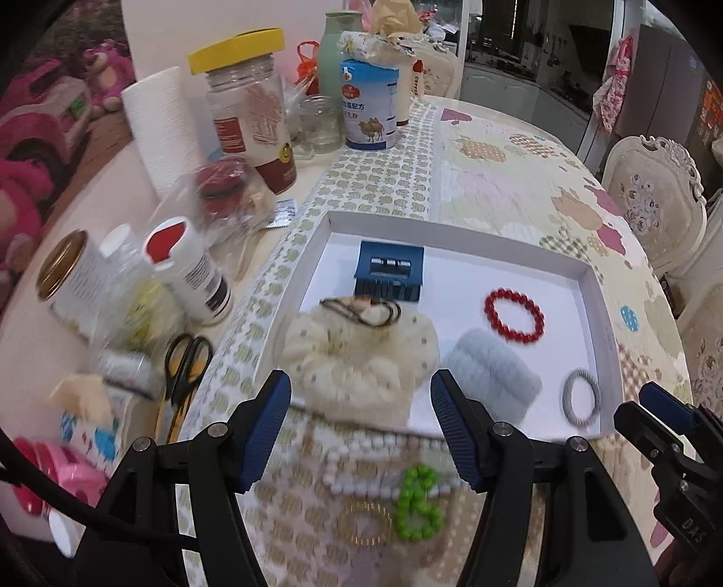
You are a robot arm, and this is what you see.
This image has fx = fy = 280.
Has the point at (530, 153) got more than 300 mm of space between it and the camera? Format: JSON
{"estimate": true}
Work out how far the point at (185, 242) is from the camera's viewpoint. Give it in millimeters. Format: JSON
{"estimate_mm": 189}
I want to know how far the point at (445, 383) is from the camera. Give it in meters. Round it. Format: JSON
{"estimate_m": 0.10}
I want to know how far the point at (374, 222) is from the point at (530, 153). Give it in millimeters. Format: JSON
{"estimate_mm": 491}
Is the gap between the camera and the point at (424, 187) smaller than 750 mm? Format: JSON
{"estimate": true}
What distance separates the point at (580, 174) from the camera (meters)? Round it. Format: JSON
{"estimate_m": 0.46}
